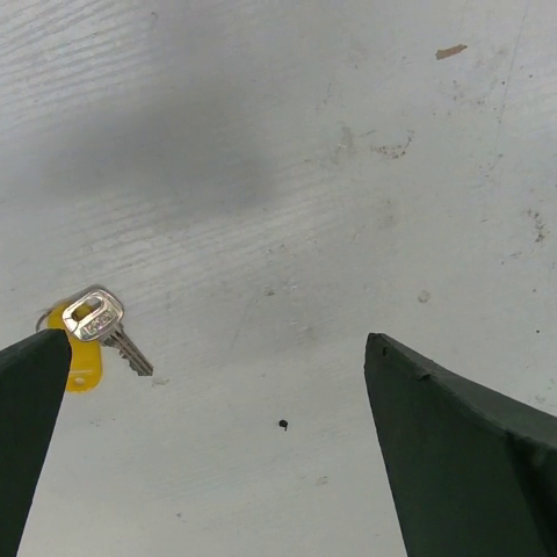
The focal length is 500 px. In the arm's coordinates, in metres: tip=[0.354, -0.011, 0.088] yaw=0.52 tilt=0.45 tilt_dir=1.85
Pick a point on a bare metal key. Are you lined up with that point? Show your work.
Bare metal key: at (96, 325)
Going straight down, the gripper lands at: (202, 245)
Error right in the picture ≈ -0.049 m
Error up in the picture ≈ -0.038 m
Picture right, in the arm's axes = (cos(yaw), sin(yaw)) = (cos(0.52), sin(0.52)) = (0.868, 0.497)
Picture up, in the arm's axes = (-sin(yaw), cos(yaw)) = (-0.497, 0.868)
Move = error right × picture right + error up × picture up = -0.049 × (0.868, 0.497) + (-0.038) × (-0.497, 0.868) = (-0.024, -0.057) m
Target = tip + move = (0.354, -0.011) + (-0.024, -0.057) = (0.330, -0.068) m
Distance to move = √((-0.024)² + (-0.057)²) = 0.062 m
Lined up (within 0.02 m)? 0.062 ≥ 0.02, so no
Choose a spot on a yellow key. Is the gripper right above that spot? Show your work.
Yellow key: at (86, 354)
Going straight down, the gripper lands at: (202, 245)
Error right in the picture ≈ -0.056 m
Error up in the picture ≈ -0.053 m
Picture right, in the arm's axes = (cos(yaw), sin(yaw)) = (cos(0.52), sin(0.52)) = (0.868, 0.497)
Picture up, in the arm's axes = (-sin(yaw), cos(yaw)) = (-0.497, 0.868)
Move = error right × picture right + error up × picture up = -0.056 × (0.868, 0.497) + (-0.053) × (-0.497, 0.868) = (-0.022, -0.074) m
Target = tip + move = (0.354, -0.011) + (-0.022, -0.074) = (0.332, -0.085) m
Distance to move = √((-0.022)² + (-0.074)²) = 0.077 m
Lined up (within 0.02 m)? 0.077 ≥ 0.02, so no
